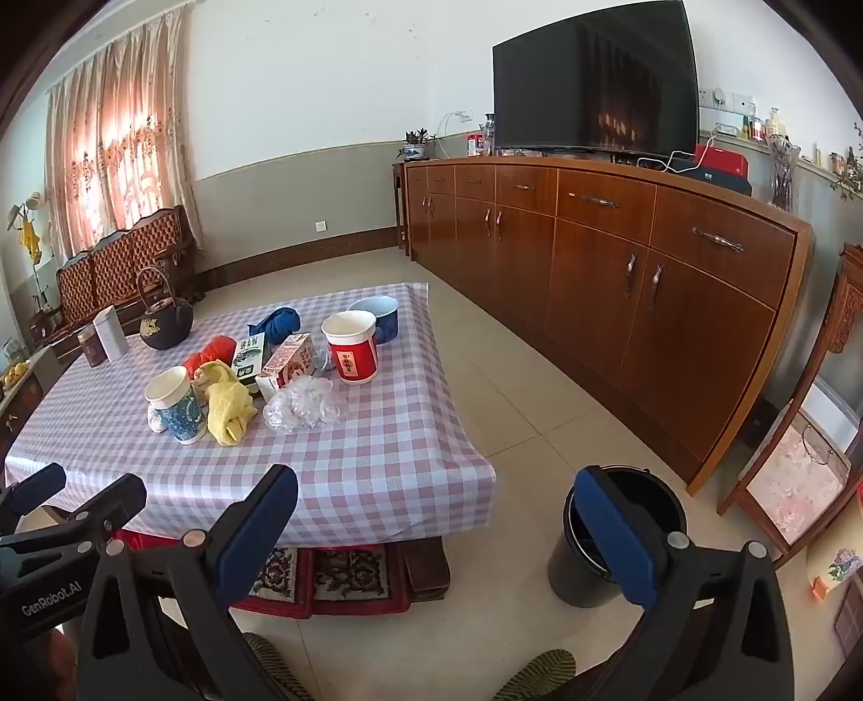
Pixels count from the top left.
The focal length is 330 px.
Query: How wide should I open the fingers to get around the red paper cup in millimetres?
Result: 56 millimeters
Query: length the red paper cup please
Measure in millimetres.
Result: 97 millimeters
Query: camera to the blue bowl distance pls
Measure in millimetres.
Result: 487 millimeters
